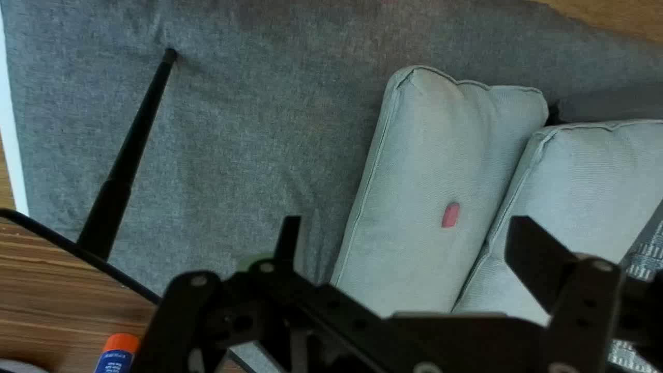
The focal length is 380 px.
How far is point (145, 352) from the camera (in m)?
0.082
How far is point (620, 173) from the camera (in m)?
0.656
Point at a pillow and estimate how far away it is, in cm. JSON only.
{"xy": [457, 126], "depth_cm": 65.0}
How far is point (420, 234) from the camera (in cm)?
73.6
